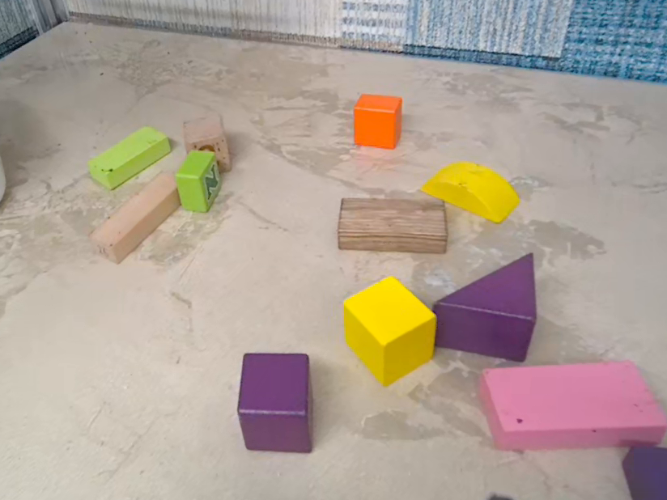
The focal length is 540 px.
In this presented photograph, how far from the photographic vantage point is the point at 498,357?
284 mm

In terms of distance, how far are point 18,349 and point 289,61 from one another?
357mm

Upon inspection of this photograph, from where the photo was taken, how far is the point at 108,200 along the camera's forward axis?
38.3 cm

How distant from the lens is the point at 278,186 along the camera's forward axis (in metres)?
0.39

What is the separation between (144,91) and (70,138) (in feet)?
0.29

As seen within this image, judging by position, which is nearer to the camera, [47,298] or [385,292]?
[385,292]

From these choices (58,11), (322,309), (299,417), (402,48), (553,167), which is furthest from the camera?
(58,11)

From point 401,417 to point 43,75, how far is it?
51.5 cm

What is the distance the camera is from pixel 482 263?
33.0 centimetres

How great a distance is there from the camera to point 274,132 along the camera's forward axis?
437 mm

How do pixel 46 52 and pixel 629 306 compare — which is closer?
pixel 629 306

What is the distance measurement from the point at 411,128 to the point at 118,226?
0.23m

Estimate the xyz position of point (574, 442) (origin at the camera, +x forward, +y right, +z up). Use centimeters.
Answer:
(25.2, 9.3, -7.2)

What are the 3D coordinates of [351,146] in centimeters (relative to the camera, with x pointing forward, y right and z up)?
(41.9, 1.0, 7.3)

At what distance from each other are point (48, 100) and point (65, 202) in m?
0.18

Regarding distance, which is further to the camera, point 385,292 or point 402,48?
point 402,48

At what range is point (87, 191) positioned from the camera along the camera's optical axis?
1.280ft

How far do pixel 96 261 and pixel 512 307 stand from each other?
242 millimetres

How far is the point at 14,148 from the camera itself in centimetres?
44.2

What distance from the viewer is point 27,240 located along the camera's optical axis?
0.35m

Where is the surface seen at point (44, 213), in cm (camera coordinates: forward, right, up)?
(37.4, -21.8, 2.6)

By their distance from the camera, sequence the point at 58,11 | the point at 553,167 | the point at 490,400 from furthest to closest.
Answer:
the point at 58,11
the point at 553,167
the point at 490,400

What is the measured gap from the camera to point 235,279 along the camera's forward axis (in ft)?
1.06
